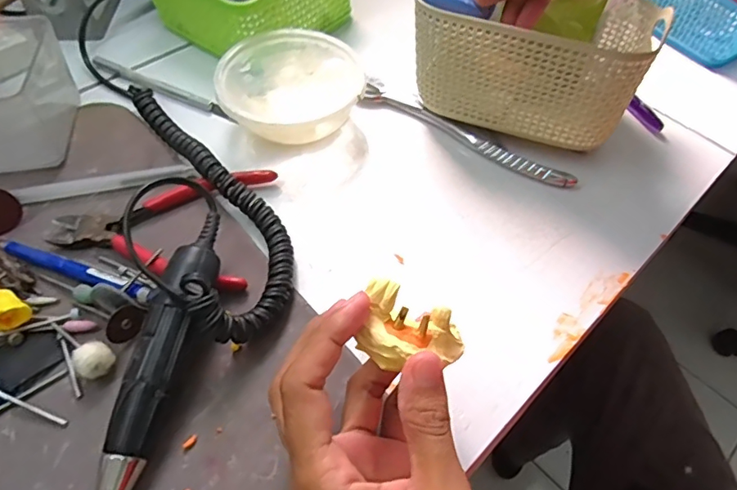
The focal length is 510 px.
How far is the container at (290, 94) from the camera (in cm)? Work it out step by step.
Edges: (213, 82), (365, 82)
Physical size across the line of sight: about 11.4 cm
Size in pixels = 365 - 213 = 152 px
Distance = focal length * physical size / size in pixels = 510 * 11.4 / 152 = 38.2 cm
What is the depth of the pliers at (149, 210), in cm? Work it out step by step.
Edges: (49, 237), (248, 286)
Physical size across the line of sight: about 12.9 cm
Size in pixels = sqrt((248 - 49)^2 + (286 - 237)^2) = 205 px
Distance = focal length * physical size / size in pixels = 510 * 12.9 / 205 = 32.1 cm
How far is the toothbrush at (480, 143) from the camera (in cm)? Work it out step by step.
Edges: (365, 89), (572, 186)
Physical size across the line of sight: about 17.5 cm
Size in pixels = sqrt((572 - 365)^2 + (186 - 89)^2) = 229 px
Distance = focal length * physical size / size in pixels = 510 * 17.5 / 229 = 39.0 cm
